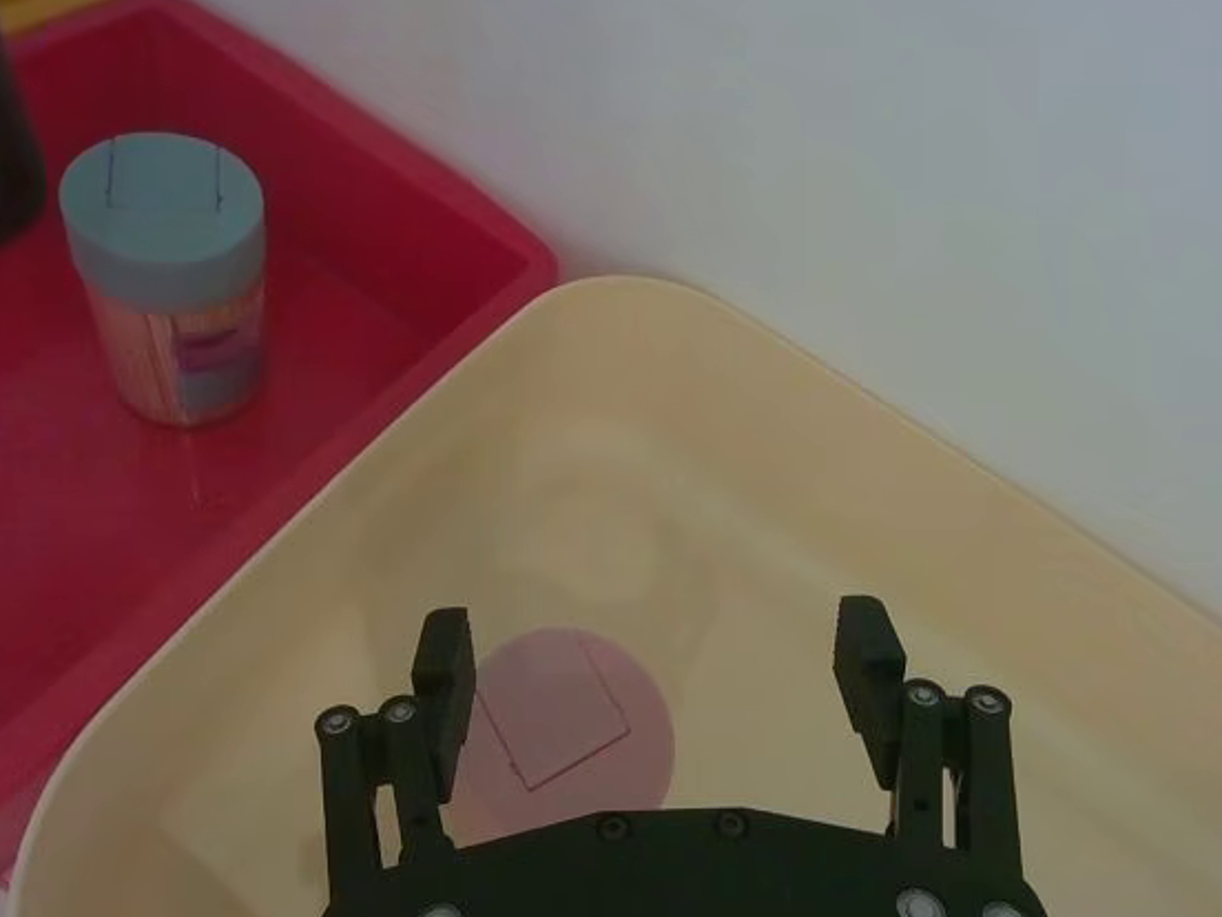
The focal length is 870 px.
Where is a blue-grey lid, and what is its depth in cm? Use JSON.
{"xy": [162, 275], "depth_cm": 22.0}
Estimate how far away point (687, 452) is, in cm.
31.4
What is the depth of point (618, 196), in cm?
27.4
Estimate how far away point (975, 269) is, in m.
0.234
